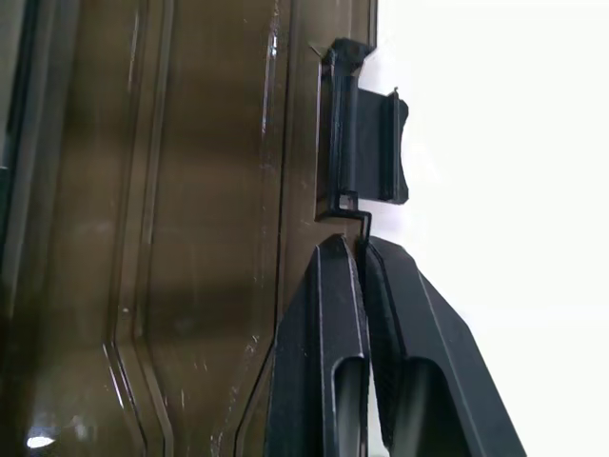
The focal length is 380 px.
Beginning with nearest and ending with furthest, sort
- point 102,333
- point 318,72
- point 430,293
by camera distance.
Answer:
1. point 430,293
2. point 102,333
3. point 318,72

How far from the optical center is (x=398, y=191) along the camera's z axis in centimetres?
10.8

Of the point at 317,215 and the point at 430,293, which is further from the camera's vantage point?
the point at 317,215

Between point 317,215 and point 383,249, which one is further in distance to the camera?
point 317,215

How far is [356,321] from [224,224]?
0.173ft

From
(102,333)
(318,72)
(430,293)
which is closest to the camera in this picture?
(430,293)

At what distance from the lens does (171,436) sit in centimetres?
9.3

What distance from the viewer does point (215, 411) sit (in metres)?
0.10

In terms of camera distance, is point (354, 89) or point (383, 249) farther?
point (354, 89)

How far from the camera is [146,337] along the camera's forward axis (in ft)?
0.31

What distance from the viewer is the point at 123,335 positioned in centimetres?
9.3

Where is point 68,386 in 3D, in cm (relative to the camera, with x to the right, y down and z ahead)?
(-5.4, 3.7, 8.7)

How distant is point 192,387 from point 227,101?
0.259 ft

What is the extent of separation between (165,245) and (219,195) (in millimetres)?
20

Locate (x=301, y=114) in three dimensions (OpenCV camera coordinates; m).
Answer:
(0.000, -0.035, 0.115)

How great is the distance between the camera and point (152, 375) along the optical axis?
0.308 ft

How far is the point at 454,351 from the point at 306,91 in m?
0.09

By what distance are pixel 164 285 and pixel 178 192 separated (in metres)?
0.03

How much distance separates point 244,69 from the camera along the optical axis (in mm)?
111

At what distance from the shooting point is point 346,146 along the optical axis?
0.10m

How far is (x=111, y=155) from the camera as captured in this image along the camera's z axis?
0.10 meters

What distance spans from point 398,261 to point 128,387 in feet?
0.24

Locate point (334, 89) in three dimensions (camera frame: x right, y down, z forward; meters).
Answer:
(0.010, -0.039, 0.106)
